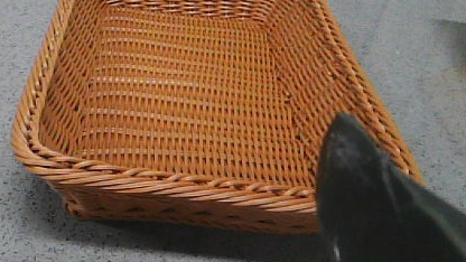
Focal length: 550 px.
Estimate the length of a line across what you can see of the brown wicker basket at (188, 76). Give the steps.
Physical size: about 24.6 cm
Edges: (29, 75), (382, 103)
Size in pixels = sqrt((382 - 29)^2 + (103 - 75)^2) = 354 px
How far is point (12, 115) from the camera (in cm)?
42.4
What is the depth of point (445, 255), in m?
0.071
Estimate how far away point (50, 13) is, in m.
0.569
